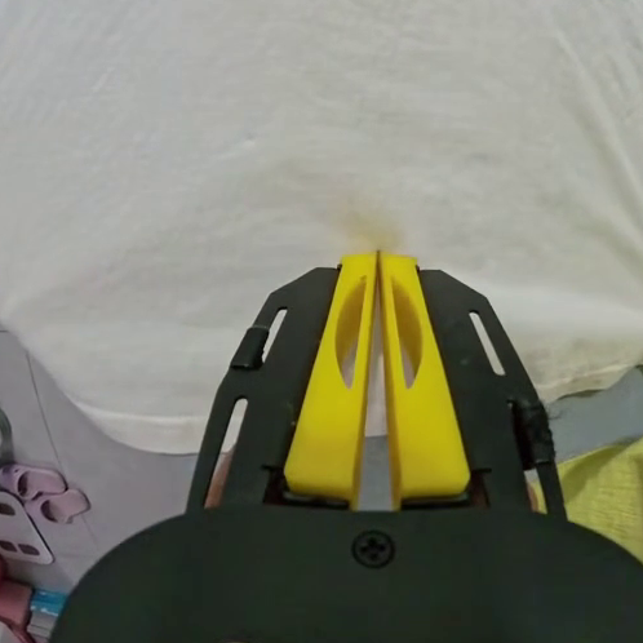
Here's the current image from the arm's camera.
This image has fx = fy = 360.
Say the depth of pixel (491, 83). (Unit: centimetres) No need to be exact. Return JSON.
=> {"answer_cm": 24}
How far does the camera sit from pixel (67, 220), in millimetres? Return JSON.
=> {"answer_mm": 203}
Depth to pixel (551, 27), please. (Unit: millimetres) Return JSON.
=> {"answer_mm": 233}
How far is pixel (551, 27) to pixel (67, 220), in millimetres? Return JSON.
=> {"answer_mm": 453}
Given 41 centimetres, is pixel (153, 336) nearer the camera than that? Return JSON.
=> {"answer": true}
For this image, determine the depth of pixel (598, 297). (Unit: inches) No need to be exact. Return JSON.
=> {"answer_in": 12}
